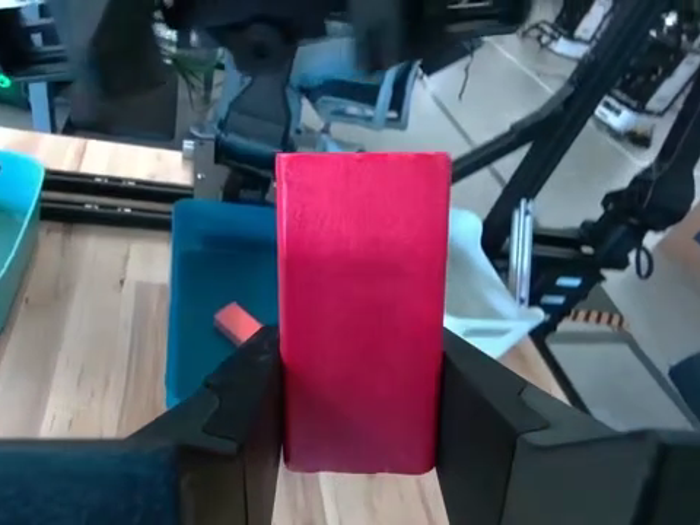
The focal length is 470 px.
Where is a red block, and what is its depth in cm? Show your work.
Pixel: (362, 201)
Edges: (363, 155), (363, 471)
Apparent size = 471 - 155 = 316 px
True size ≈ 5.8 cm
Distance from the camera = focal length · true size / apparent size = 470 · 5.8 / 316 = 8.6 cm
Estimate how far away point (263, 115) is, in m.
0.502
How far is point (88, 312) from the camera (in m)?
0.453
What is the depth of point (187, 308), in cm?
48.7
